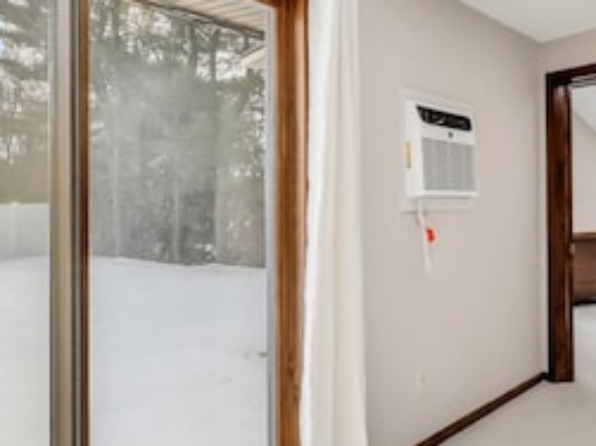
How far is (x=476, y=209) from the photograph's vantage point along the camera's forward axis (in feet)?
11.6

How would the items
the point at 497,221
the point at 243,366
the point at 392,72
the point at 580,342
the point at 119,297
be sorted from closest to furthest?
the point at 119,297, the point at 243,366, the point at 392,72, the point at 497,221, the point at 580,342

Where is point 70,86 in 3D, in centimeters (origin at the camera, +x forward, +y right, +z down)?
(182, -63, -38)

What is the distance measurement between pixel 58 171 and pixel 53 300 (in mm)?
360

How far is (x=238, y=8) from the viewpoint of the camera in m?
2.42

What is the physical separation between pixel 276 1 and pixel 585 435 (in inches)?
106

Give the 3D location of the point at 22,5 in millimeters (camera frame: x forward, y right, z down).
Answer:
(1798, -743, -593)

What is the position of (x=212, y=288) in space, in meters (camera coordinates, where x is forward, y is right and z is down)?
(2.32, -0.30, 0.24)

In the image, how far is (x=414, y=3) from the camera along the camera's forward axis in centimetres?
309

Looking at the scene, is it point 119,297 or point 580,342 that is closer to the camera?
point 119,297

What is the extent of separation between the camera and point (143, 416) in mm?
2116

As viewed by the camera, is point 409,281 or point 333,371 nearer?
point 333,371

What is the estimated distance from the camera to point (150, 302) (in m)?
2.11

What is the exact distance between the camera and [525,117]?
13.4 ft

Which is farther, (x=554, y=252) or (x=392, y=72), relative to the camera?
(x=554, y=252)

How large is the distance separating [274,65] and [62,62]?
2.94 ft

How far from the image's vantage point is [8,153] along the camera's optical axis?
176cm

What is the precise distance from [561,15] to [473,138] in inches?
39.1

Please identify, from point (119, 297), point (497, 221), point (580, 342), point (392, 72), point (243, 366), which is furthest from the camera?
point (580, 342)

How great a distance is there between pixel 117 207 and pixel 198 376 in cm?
69

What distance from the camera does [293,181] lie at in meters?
2.48

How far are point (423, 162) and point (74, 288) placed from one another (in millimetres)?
1760

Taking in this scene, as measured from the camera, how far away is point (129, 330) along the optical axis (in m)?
2.06
